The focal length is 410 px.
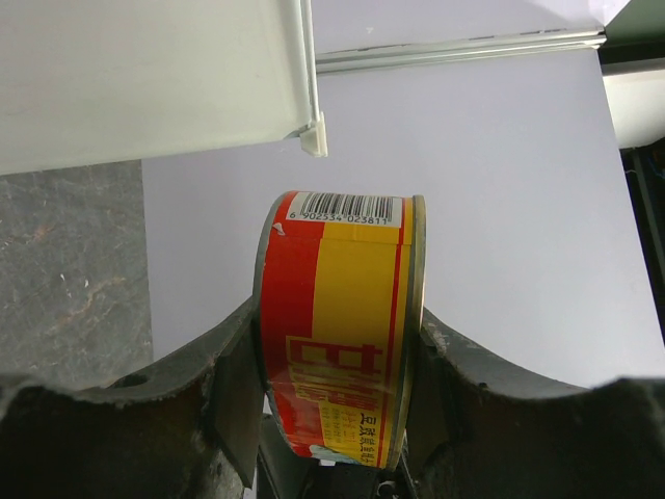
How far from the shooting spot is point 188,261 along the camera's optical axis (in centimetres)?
72.8

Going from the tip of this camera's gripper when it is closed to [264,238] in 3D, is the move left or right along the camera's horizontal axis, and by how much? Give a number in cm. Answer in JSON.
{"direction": "left", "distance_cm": 1.8}

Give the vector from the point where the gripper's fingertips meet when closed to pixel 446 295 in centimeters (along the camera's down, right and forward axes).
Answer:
(6.7, 20.0, 59.6)

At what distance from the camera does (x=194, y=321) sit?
71.6 cm

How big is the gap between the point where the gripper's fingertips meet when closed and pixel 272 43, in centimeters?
14.2

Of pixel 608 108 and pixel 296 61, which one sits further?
pixel 608 108

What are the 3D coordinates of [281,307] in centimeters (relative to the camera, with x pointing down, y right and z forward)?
(1.5, -1.5, 10.4)

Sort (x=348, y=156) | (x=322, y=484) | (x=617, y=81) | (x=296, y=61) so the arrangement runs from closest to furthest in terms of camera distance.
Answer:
(x=296, y=61) < (x=322, y=484) < (x=348, y=156) < (x=617, y=81)

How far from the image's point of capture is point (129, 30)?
0.608 ft

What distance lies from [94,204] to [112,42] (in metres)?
0.43

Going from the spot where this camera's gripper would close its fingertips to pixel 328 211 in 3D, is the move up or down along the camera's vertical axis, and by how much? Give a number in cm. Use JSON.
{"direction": "up", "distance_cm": 2.9}

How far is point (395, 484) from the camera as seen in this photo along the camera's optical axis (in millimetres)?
256

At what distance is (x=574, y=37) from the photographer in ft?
2.62

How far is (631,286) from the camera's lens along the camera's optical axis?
751mm

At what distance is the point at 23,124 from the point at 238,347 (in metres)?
0.25

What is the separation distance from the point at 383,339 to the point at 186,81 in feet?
0.66

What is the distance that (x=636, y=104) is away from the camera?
146.7 centimetres

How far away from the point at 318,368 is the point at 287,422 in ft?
0.12

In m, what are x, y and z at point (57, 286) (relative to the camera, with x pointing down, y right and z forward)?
(0.043, -0.319, 0.455)

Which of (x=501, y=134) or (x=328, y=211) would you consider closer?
(x=328, y=211)

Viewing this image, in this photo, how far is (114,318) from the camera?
0.57 meters

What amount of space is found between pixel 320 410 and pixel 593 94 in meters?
0.93

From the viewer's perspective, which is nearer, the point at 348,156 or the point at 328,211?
the point at 328,211

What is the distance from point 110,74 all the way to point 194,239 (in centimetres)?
54.7

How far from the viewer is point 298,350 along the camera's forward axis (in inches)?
4.24

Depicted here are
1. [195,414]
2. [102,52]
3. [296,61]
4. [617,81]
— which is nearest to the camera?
[195,414]

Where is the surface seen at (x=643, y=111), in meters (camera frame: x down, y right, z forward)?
(-0.527, 1.173, 1.542)
